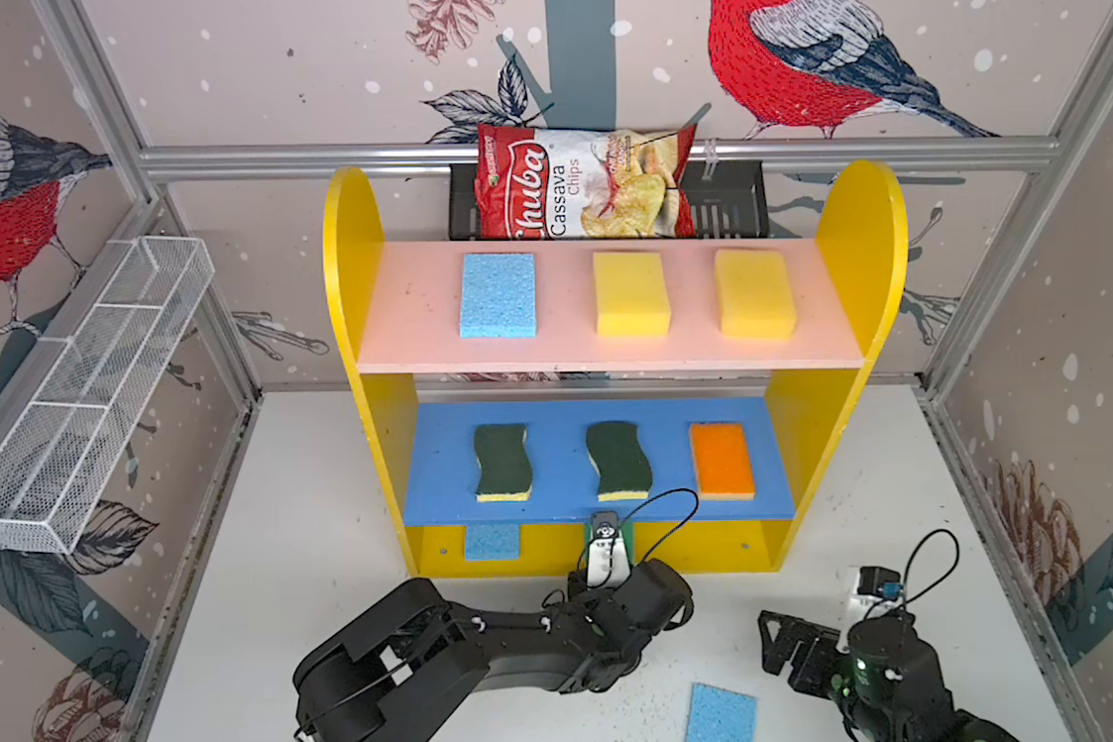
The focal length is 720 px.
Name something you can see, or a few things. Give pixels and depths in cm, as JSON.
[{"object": "orange sponge", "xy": [723, 455], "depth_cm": 93.3}, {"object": "red cassava chips bag", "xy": [533, 183], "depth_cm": 89.0}, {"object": "black wire basket", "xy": [732, 203], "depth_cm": 95.6}, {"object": "yellow shelf with coloured boards", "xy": [511, 397], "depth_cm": 125.5}]
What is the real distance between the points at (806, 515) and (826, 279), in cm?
29.5
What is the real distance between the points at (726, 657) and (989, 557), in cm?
42.8
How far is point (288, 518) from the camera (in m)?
1.065
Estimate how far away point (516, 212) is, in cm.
89.7
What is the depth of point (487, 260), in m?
0.773
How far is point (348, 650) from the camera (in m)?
0.518
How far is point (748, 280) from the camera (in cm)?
73.0
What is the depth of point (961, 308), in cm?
115.9
